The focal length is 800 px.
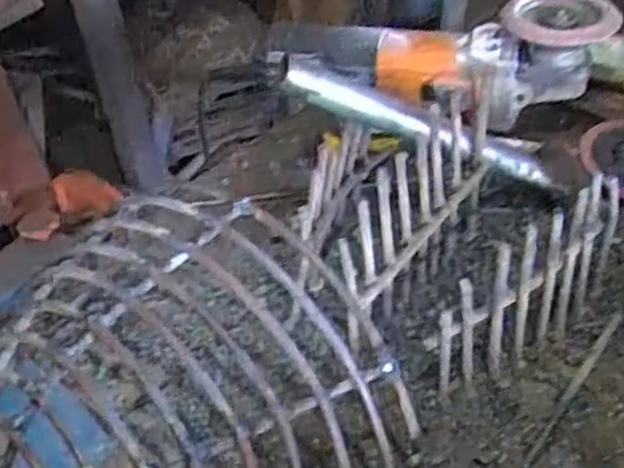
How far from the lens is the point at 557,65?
59.4 centimetres

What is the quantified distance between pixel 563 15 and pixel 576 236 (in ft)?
0.702

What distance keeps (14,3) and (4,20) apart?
0.098 ft

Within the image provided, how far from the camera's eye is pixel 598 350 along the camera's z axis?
0.475 m

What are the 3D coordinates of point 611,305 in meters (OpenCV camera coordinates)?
(0.188, 0.045, 0.500)

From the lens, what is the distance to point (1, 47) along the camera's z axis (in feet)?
4.872

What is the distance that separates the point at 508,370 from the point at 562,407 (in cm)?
3.6

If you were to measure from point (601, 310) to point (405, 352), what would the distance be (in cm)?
12.7

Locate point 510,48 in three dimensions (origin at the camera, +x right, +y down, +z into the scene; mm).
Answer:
(148, -138, 600)

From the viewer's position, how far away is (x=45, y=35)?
56.61 inches

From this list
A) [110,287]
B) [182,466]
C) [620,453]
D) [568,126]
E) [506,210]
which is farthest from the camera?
[568,126]

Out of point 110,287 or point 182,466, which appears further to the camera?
point 110,287

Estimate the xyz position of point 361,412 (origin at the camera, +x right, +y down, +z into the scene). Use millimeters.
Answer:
(28, 99, 444)

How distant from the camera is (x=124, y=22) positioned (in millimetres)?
1448

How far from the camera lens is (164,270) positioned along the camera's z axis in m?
0.383

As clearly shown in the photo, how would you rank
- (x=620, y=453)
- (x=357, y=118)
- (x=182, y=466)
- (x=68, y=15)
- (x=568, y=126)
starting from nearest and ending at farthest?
(x=182, y=466) → (x=620, y=453) → (x=357, y=118) → (x=568, y=126) → (x=68, y=15)

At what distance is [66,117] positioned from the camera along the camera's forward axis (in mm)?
1637

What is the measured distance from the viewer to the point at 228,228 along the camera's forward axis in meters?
0.396

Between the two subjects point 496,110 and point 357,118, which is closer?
point 357,118

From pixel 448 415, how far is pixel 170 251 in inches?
7.19

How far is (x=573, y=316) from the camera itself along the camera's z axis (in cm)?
49.4

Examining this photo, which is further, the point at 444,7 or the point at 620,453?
the point at 444,7

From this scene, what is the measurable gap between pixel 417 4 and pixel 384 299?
31.6 cm
